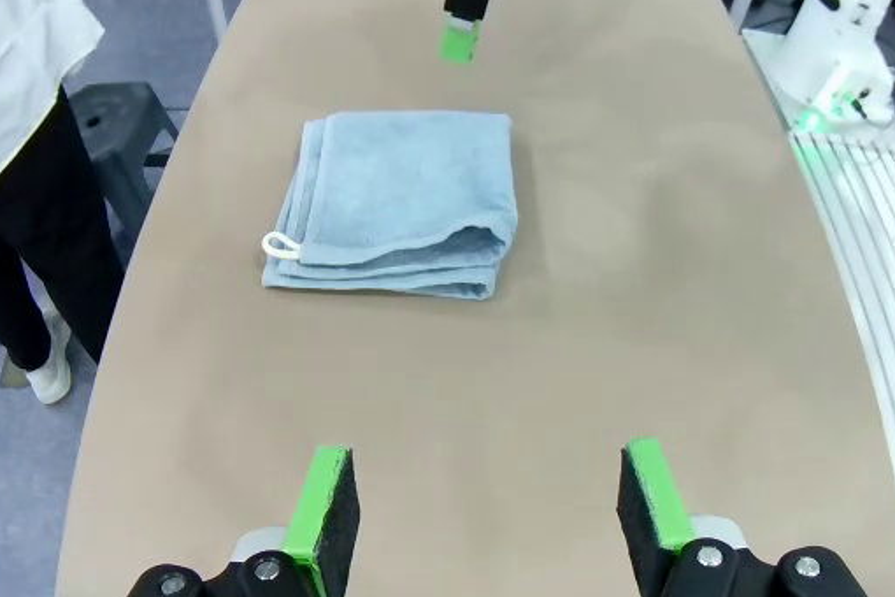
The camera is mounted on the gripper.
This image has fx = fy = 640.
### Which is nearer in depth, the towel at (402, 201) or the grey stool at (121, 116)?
The towel

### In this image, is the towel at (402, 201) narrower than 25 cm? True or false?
True

